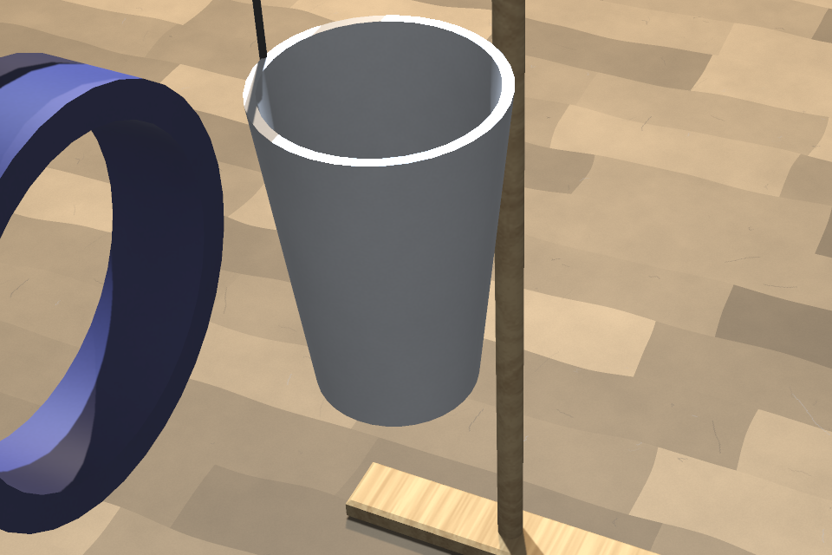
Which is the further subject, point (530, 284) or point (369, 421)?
point (530, 284)

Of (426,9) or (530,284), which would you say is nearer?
(530,284)

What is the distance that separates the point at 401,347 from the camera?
0.400 m

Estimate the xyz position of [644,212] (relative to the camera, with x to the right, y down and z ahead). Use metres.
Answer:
(0.137, -0.039, 0.929)

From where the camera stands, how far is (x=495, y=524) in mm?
734

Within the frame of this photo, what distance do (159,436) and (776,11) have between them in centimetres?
55.7

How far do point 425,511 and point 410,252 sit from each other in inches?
15.15

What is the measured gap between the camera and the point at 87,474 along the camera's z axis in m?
0.319

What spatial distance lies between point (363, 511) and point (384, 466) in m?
0.029

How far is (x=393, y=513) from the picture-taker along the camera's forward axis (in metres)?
0.741

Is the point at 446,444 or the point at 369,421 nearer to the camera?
the point at 369,421

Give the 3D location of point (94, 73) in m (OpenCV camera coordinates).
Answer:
(-0.061, -0.039, 0.293)

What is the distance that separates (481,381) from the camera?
0.825 meters

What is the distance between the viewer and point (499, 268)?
0.621m

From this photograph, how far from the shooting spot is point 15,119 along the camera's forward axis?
0.274 metres

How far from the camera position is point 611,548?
0.720 meters

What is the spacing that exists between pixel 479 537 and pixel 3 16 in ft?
2.009
